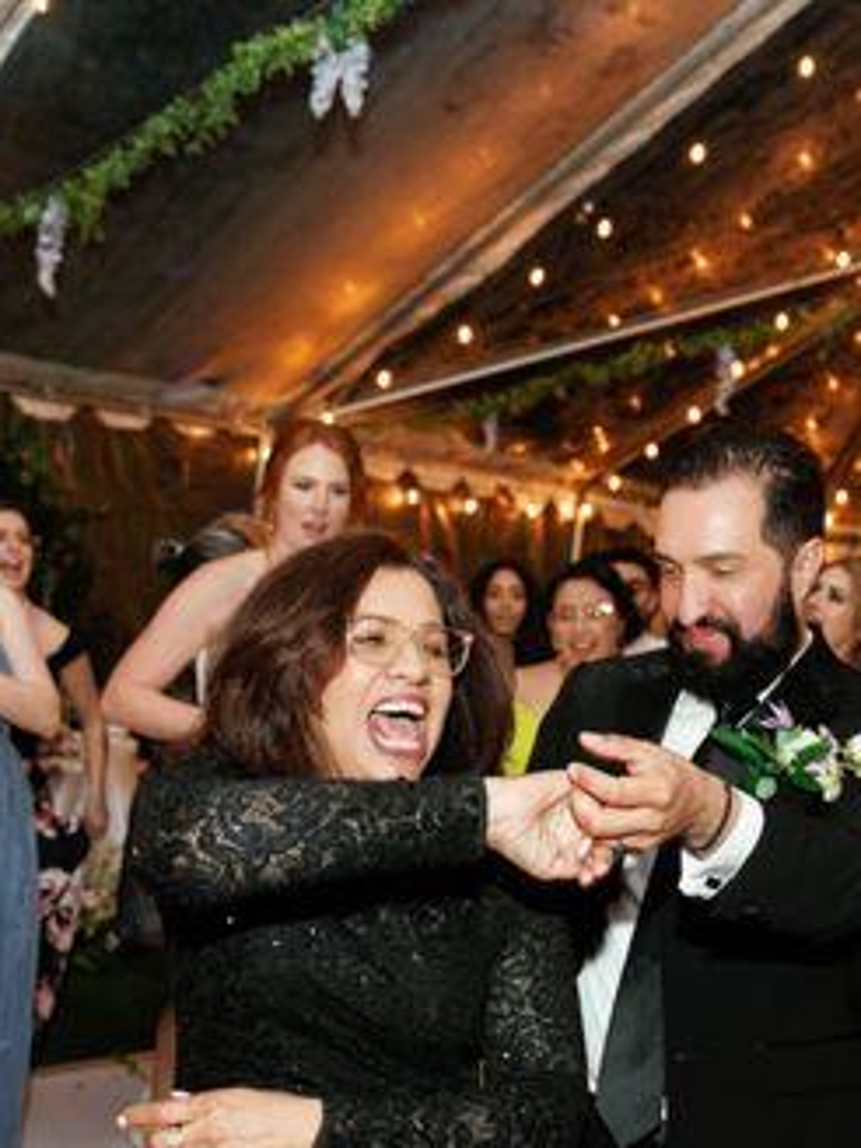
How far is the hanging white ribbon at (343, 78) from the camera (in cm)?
551.2
